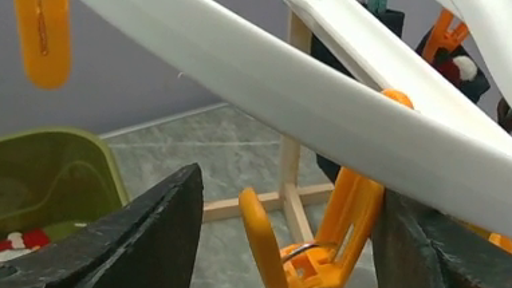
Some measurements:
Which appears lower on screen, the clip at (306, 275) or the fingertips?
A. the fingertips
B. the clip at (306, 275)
B.
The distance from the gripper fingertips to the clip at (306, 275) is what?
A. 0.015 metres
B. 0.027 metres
B.
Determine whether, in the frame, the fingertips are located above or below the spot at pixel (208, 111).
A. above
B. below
B.
